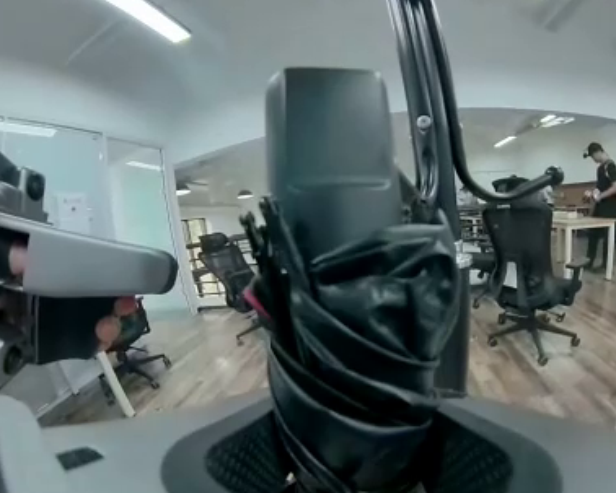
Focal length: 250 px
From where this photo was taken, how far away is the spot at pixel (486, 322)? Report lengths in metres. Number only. 1.632
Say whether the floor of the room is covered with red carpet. No, it has a wood-look floor.
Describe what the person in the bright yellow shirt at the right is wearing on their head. The shirt is dark, not yellow; they wear a dark cap.
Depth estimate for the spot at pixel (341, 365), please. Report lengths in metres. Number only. 0.059
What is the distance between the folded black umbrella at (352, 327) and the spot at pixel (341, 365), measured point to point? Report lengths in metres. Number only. 0.011
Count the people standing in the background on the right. There is one person standing there.
